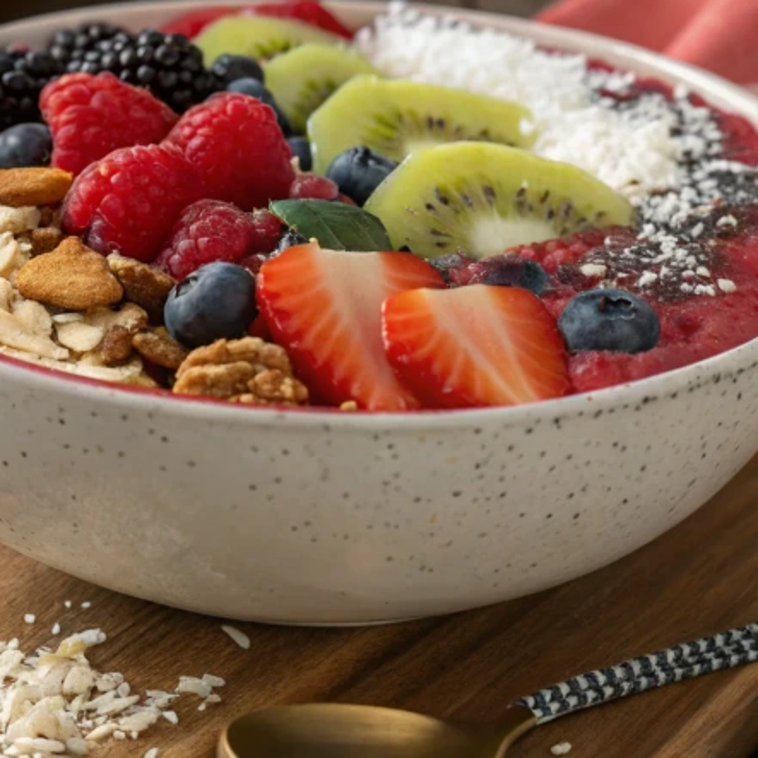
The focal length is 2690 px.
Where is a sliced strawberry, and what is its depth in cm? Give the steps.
Location: (474, 346)
Opposite edges: (384, 331), (565, 361)
Size in the image = √((565 - 384)² + (361 - 331)²) = 183 px
Physical size ≈ 2.6 cm
Distance from the camera = focal length · physical size / size in the image = 2690 · 2.6 / 183 = 38.2 cm
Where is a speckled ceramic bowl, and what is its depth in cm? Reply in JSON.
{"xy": [303, 464], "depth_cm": 36.7}
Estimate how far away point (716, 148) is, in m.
0.449
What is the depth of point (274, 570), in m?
0.382
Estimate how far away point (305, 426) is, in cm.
36.3
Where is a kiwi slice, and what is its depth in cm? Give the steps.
Location: (490, 199)
Opposite edges: (367, 202), (621, 199)
Size in the image = √((621 - 367)² + (202 - 199)²) = 254 px
Physical size ≈ 4.1 cm
Distance from the camera = focal length · physical size / size in the image = 2690 · 4.1 / 254 = 43.4 cm
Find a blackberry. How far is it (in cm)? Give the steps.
Location: (144, 62)
Opposite edges: (57, 35), (219, 82)
Size in the image = √((219 - 57)² + (82 - 35)²) = 169 px
Physical size ≈ 2.8 cm
Distance from the camera = focal length · physical size / size in the image = 2690 · 2.8 / 169 = 44.6 cm
